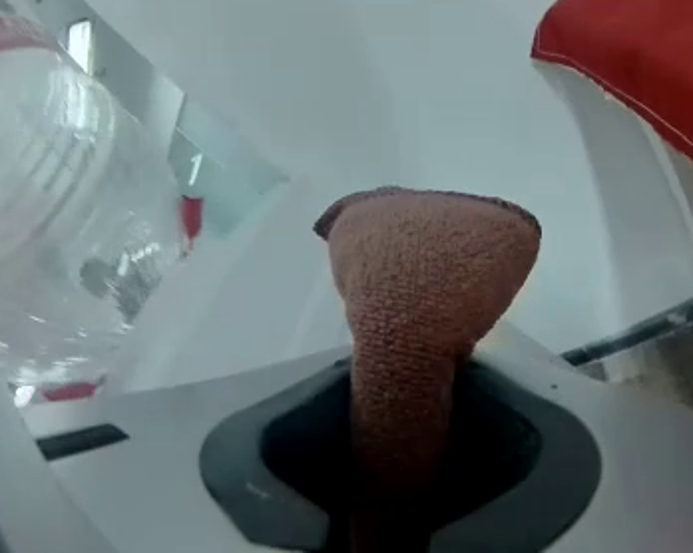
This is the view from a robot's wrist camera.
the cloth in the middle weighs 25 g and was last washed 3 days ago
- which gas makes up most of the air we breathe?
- nitrogen
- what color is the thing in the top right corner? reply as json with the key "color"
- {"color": "red"}
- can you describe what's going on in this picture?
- a brownish cloth is gathered up in the middle, narrow at the bottom and flared at the top, rising out of a dark grey opening. there's a clear plastic-looking container on the left and something red with a stitched-looking edge in the top right. the background is mostly pale and white.
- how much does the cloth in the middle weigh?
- 25 g
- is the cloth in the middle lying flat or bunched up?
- bunched up
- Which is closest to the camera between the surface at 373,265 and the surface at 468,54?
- the surface at 373,265
